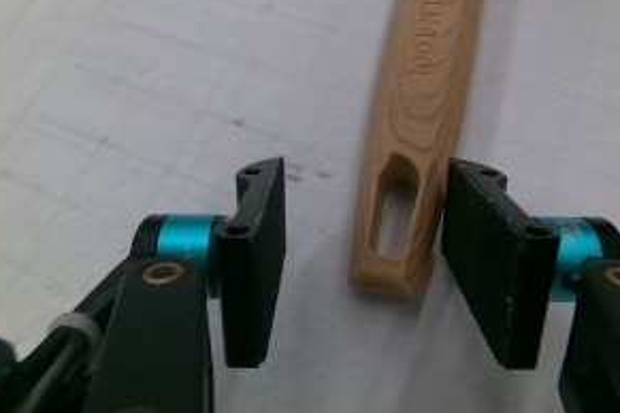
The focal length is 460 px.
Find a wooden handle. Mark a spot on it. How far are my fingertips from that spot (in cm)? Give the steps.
Where the fingertips would meet: at (361, 205), depth ≈ 11.4 cm
Wooden handle: at (429, 47), depth ≈ 11.6 cm
Forward = object depth − fingertip depth = 11.6 − 11.4 = 0.2 cm
Right of the fingertips ≈ 1.7 cm
Down from the fingertips ≈ -3.9 cm
Total distance = √(forward² + right² + down²) = √(0.2² + 1.7² + (-3.9)²) = 4.3 cm
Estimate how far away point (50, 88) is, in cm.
14.5
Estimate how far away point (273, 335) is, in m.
0.108
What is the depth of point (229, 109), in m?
0.135
